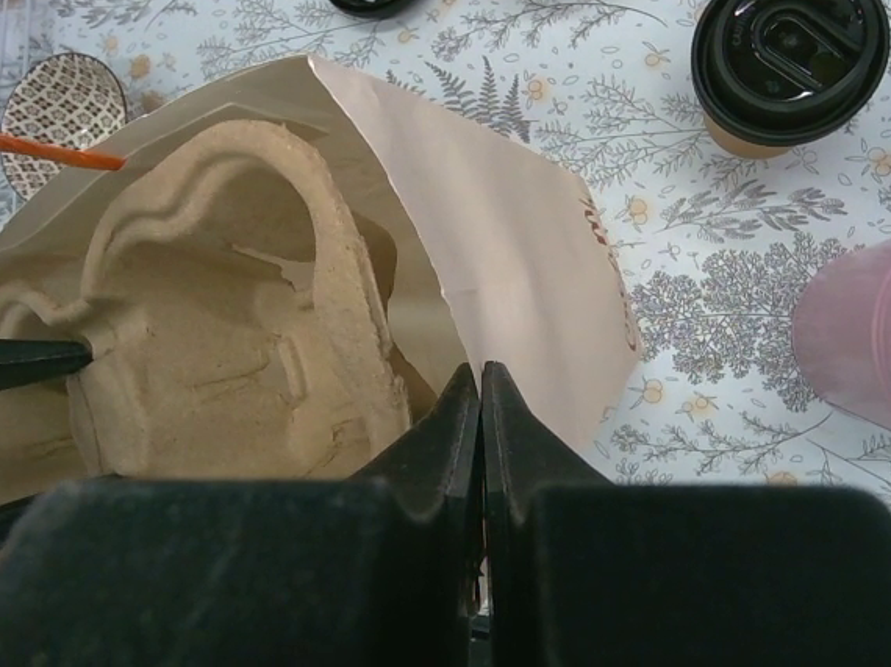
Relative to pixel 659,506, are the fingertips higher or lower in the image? higher
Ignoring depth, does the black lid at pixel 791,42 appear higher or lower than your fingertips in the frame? higher
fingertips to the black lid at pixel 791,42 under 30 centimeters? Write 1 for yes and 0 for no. 1
